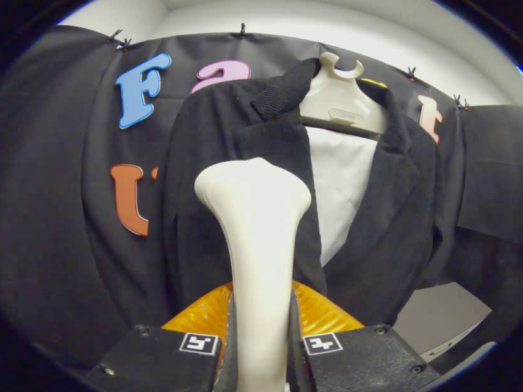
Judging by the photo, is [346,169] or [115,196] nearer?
[346,169]

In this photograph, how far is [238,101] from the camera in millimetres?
200

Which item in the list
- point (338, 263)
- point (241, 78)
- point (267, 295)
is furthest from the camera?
point (241, 78)

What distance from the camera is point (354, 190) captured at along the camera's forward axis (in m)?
0.21

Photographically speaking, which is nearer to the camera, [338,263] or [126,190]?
[338,263]

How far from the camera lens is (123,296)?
683 millimetres

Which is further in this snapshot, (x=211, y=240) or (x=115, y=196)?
(x=115, y=196)

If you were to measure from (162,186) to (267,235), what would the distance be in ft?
0.53

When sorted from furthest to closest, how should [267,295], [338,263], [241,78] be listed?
[241,78]
[338,263]
[267,295]

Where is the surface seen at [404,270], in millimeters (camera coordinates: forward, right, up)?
(209, 197, -116)

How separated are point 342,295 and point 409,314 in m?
0.40

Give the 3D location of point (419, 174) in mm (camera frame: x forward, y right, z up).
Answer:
(215, 216, 35)

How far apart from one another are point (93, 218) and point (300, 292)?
0.87 m

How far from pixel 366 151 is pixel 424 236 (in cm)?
16.5

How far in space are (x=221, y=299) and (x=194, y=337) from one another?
4.7cm

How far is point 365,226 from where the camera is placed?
191 mm

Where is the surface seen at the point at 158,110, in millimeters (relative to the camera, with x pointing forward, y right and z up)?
(603, -373, 359)

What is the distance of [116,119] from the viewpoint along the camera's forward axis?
0.59 meters

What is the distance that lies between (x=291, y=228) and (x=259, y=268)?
0.04 metres

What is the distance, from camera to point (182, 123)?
0.21m

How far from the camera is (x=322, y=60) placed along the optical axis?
0.694 ft

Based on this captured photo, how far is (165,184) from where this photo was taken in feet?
0.68

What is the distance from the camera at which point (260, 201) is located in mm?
125
